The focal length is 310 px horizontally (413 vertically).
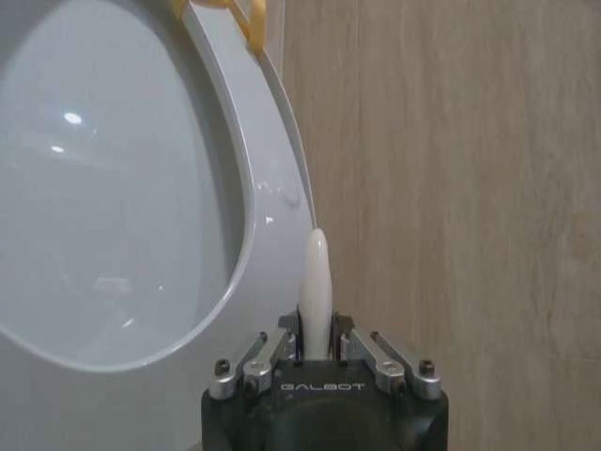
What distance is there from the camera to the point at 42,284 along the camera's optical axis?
22.6 cm

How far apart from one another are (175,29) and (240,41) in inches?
2.93

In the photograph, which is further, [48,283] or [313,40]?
[313,40]

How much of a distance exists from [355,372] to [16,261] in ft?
0.807

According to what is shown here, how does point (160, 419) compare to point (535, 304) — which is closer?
point (160, 419)

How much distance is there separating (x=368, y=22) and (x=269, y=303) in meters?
0.646

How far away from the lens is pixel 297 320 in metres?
0.193

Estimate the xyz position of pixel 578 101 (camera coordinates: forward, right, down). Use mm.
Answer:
(434, 391, -138)

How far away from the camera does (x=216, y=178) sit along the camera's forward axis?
0.332 metres

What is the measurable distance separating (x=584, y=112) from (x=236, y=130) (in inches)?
18.88

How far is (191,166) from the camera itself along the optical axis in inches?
12.89

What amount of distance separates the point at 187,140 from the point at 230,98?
0.061 meters

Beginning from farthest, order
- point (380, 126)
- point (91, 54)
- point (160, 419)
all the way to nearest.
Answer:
point (380, 126) → point (91, 54) → point (160, 419)

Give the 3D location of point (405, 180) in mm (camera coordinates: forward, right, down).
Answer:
(601, 198, -73)

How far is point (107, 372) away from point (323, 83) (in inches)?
28.58

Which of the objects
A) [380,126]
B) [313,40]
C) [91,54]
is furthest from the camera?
[313,40]

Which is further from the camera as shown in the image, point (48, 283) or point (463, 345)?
point (463, 345)

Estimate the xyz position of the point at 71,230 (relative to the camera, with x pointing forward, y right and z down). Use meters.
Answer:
(0.244, -0.187, 0.000)

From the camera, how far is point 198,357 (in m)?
0.232

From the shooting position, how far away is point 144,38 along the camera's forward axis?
0.329m

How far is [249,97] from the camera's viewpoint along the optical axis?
341mm

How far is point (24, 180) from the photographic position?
230 millimetres

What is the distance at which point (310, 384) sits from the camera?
0.121 meters
